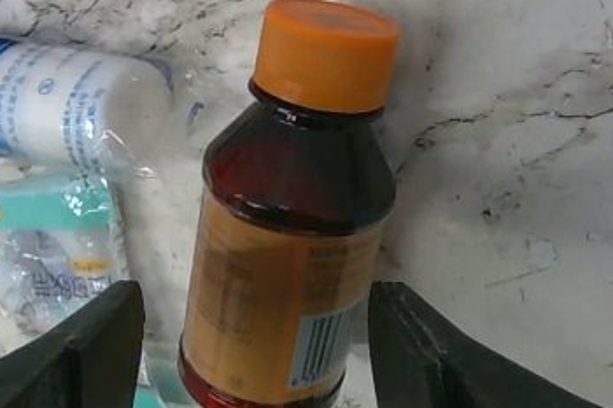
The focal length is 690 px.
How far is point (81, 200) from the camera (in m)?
0.211
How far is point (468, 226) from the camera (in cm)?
17.0
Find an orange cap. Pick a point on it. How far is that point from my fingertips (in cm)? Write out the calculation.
Where the fingertips would meet: pixel (255, 294), depth ≈ 14.9 cm
Orange cap: pixel (328, 53), depth ≈ 13.4 cm
Forward = object depth - fingertip depth = 13.4 - 14.9 = -1.5 cm
Right of the fingertips ≈ 1.5 cm
Down from the fingertips ≈ -4.9 cm
Distance = √(forward² + right² + down²) = √((-1.5)² + 1.5² + (-4.9)²) = 5.3 cm
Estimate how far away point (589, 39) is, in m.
0.143
